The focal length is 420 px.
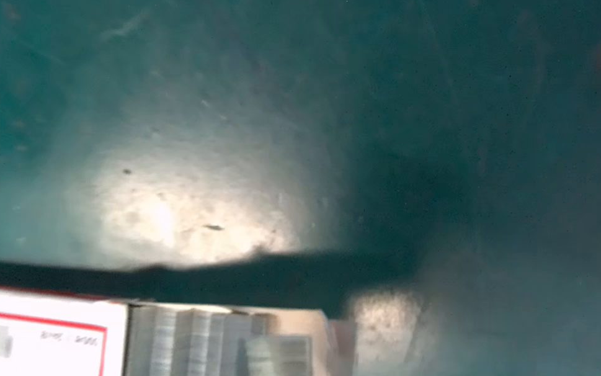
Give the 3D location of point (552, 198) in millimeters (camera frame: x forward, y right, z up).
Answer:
(98, 59, -3)

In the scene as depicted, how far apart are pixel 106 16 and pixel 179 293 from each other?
0.07 meters

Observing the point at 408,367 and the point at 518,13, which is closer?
the point at 518,13

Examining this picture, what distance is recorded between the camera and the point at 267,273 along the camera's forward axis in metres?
0.12

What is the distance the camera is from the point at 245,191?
0.11 metres

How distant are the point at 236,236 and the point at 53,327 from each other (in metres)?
0.06

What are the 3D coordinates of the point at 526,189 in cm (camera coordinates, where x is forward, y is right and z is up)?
(9.8, 5.3, -0.1)

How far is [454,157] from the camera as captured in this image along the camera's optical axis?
0.10 meters

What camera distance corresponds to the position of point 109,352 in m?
0.11

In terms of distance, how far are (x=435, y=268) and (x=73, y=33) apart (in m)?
0.11

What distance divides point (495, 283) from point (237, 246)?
0.07m

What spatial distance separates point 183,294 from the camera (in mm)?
123

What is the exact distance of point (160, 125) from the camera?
10.9cm

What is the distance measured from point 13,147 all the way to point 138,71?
45mm

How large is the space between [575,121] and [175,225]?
10.1cm

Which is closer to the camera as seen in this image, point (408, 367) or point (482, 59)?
point (482, 59)

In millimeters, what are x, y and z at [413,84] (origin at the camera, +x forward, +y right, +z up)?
(96, 26, 22)

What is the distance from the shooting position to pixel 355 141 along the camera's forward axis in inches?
4.01

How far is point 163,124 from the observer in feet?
0.36

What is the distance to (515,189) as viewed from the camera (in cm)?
9.9
